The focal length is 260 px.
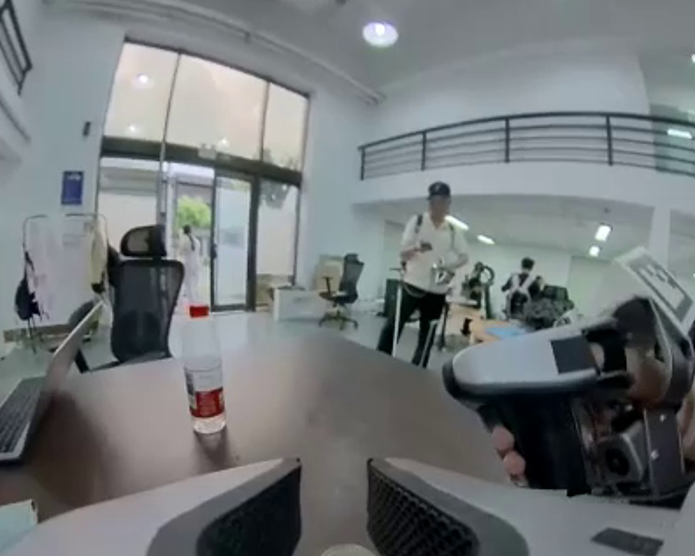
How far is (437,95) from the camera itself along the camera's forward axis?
456.3 cm

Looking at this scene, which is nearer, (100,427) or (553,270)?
(100,427)

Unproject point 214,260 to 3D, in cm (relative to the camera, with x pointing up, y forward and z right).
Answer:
(34.5, 415.4, -217.7)

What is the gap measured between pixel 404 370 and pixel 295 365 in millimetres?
330

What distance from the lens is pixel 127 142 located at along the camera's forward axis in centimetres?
300.4

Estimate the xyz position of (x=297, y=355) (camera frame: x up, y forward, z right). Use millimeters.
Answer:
(-243, 806, -159)

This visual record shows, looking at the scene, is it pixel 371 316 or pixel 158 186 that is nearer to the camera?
pixel 158 186

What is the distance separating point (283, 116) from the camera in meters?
4.770

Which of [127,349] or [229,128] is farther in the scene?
[229,128]

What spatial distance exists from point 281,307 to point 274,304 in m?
0.131

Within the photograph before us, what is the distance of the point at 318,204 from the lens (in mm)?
5165

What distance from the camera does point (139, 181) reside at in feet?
10.599

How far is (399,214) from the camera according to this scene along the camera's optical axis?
19.548 ft

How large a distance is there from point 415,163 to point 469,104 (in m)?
1.424

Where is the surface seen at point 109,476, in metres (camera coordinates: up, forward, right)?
(-0.262, 0.223, -0.336)

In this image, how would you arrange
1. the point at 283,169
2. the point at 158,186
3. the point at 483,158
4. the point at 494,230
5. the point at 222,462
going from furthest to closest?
1. the point at 494,230
2. the point at 283,169
3. the point at 483,158
4. the point at 158,186
5. the point at 222,462

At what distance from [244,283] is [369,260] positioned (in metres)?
2.840

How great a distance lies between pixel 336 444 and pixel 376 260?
596.7 centimetres

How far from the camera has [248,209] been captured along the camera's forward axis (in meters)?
4.513

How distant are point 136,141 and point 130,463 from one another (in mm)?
4539

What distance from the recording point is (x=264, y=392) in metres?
0.544

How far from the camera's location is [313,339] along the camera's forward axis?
0.990 meters

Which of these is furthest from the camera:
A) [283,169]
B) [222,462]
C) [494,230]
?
[494,230]
